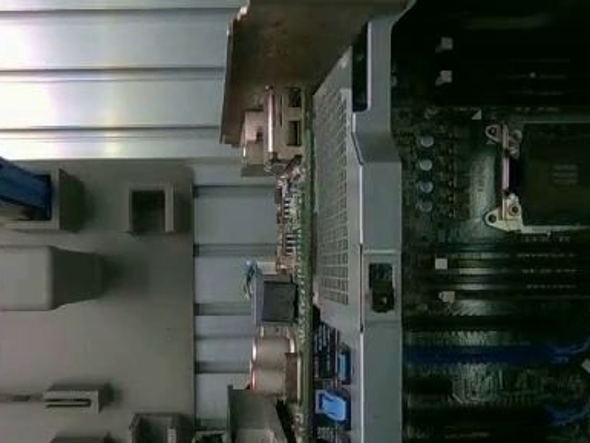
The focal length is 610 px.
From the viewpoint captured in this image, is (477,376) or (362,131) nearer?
(362,131)

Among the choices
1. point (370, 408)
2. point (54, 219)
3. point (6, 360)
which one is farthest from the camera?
point (6, 360)

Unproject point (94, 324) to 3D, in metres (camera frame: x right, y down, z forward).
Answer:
(-0.134, 0.068, 0.389)

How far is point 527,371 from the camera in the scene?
1.324 ft

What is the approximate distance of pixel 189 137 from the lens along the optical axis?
0.409 m

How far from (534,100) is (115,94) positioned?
0.896ft

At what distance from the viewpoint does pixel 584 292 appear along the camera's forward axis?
410 mm

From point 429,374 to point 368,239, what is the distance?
18.6cm

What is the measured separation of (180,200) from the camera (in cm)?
40.1

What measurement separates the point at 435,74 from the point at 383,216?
7.52 inches

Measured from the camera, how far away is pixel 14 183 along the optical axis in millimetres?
301

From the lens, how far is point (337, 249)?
29.5 centimetres

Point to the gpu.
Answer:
[276,295]

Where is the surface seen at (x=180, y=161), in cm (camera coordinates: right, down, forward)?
(-7.8, -4.0, 40.7)

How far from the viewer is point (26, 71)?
0.403 m

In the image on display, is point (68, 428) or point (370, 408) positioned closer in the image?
point (370, 408)

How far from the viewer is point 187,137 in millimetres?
409

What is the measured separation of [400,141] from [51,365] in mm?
274
